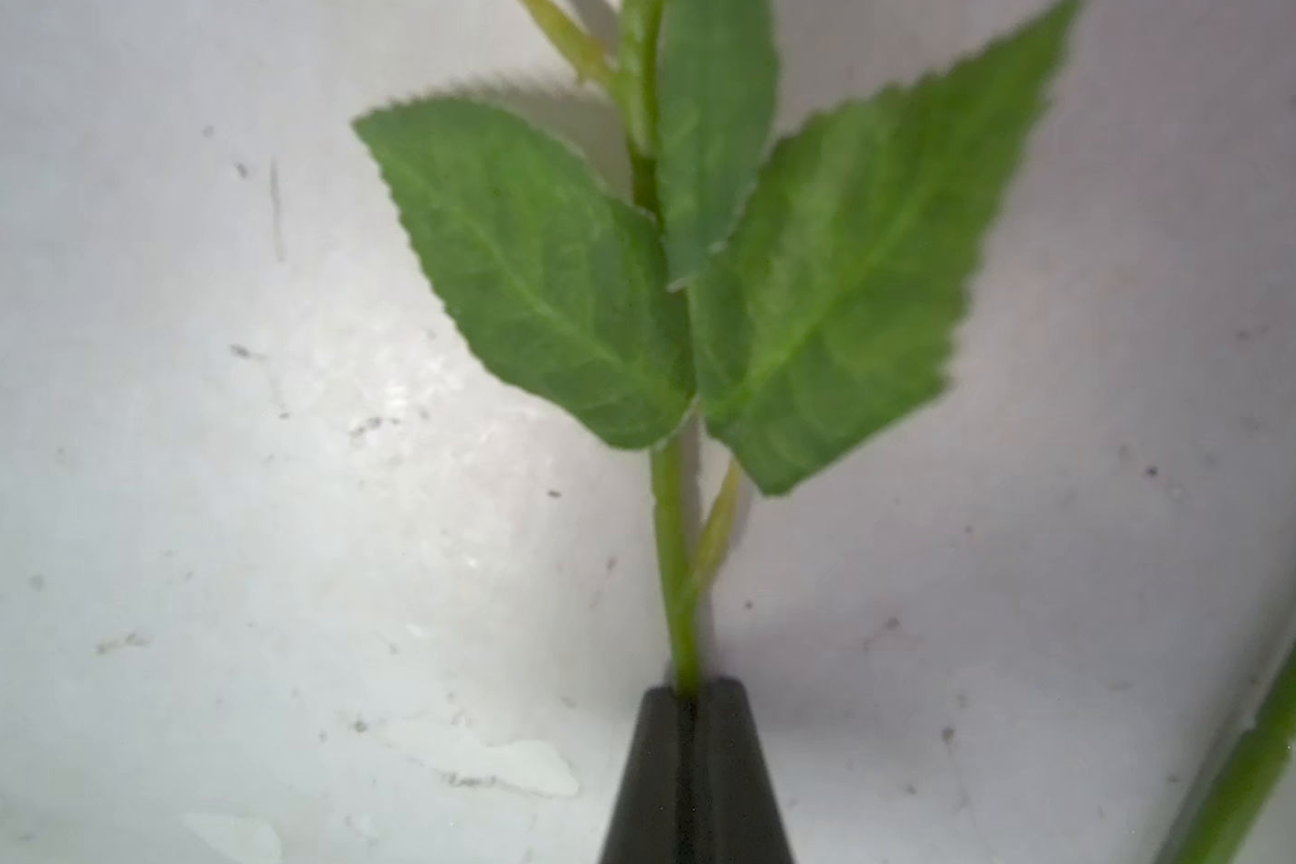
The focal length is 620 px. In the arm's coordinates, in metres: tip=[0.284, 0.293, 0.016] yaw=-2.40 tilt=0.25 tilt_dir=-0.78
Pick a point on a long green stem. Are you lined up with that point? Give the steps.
Long green stem: pixel (1213, 827)
Spot straight below the gripper: (692, 701)
Gap right in the image ≈ 0.086 m
Gap up in the image ≈ -0.019 m
Image right, in the arm's axes = (cos(yaw), sin(yaw)) = (cos(-2.40), sin(-2.40)) = (-0.737, -0.675)
Image up, in the arm's axes = (-sin(yaw), cos(yaw)) = (0.675, -0.737)
Move = gap right · image right + gap up · image up = 0.086 · (-0.737, -0.675) + (-0.019) · (0.675, -0.737) = (-0.076, -0.044) m
New position = tip + move = (0.284, 0.293) + (-0.076, -0.044) = (0.208, 0.249) m
Distance to move = √((-0.076)² + (-0.044)²) = 0.088 m
Lined up (within 0.02 m)? 0.088 ≥ 0.02, so no
